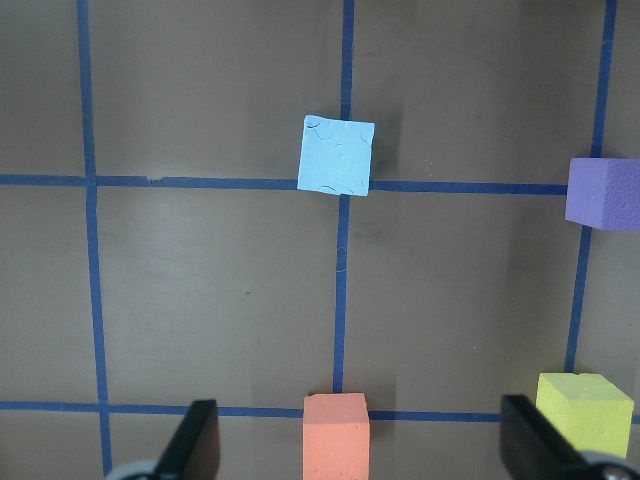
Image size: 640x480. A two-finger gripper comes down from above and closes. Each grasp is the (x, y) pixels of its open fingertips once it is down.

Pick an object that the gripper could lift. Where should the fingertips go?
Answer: [[290, 151], [379, 161]]

